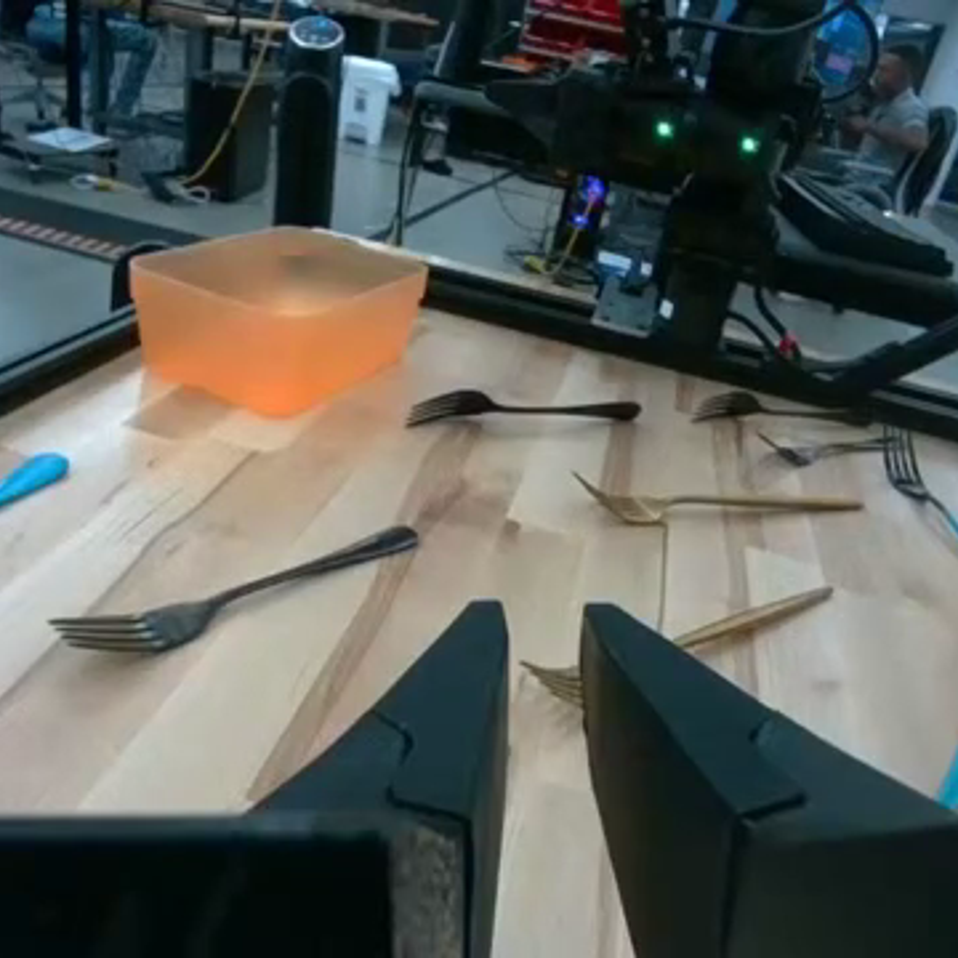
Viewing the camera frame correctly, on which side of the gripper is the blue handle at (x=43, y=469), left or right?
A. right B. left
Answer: B
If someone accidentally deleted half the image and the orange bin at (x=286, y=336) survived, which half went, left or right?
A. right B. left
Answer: A
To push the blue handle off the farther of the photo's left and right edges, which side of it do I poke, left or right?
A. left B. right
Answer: A
